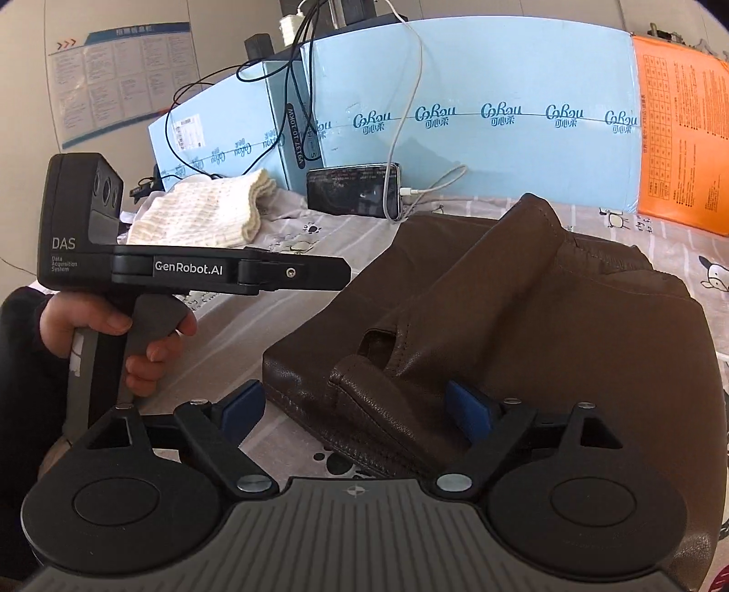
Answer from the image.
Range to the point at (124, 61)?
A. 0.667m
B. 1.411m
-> B
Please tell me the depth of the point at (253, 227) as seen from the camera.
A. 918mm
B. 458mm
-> B
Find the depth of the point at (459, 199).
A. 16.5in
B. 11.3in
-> A
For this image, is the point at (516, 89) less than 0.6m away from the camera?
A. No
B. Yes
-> B
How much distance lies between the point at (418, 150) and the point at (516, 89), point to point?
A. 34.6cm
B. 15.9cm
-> B
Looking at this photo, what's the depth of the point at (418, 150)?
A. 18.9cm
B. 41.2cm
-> B
